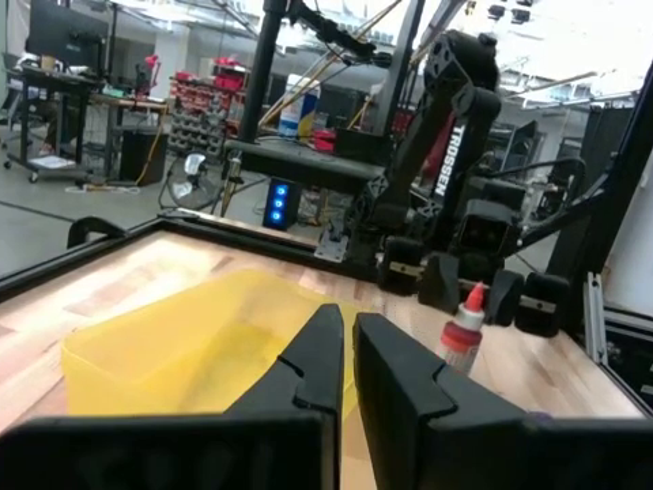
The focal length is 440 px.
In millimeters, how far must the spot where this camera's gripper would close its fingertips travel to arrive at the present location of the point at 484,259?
370

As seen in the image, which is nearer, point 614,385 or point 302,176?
point 614,385

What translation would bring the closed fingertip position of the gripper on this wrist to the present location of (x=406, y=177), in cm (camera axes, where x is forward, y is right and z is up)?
(57.1, 11.4, 12.3)

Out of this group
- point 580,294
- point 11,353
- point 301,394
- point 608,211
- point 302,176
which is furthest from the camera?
point 302,176

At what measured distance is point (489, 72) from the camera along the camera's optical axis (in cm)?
54.7

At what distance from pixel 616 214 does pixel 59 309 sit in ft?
2.681

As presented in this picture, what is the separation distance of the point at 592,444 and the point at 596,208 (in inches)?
31.34

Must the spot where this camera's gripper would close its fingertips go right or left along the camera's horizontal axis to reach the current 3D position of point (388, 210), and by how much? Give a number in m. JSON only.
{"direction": "right", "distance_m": 0.092}

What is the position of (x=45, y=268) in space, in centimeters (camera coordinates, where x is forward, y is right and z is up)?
(59.3, -38.9, -3.3)

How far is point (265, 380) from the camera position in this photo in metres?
0.067

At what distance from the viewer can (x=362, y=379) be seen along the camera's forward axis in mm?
93

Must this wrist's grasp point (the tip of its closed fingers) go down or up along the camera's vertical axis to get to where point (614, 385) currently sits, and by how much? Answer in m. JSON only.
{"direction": "down", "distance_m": 0.196}

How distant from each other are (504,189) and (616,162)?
13.53 inches

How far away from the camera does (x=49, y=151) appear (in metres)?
3.994

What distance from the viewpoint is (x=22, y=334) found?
0.469 meters

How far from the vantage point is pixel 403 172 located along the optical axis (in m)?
0.678

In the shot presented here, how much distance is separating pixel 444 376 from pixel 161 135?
4327 millimetres

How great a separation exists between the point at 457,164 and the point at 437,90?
0.129m

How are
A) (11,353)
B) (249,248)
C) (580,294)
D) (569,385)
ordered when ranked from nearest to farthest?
1. (11,353)
2. (569,385)
3. (580,294)
4. (249,248)

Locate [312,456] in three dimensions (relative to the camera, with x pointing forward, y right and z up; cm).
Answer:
(3.6, -0.1, -1.7)

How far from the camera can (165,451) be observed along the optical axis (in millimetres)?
35

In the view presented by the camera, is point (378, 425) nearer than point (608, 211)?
Yes

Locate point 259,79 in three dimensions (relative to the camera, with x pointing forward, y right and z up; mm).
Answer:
(1016, -157, 382)

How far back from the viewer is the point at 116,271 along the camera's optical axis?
2.169 feet

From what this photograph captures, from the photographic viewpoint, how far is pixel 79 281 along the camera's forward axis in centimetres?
60.6

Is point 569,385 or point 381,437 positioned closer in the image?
point 381,437

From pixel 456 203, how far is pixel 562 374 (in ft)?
1.159
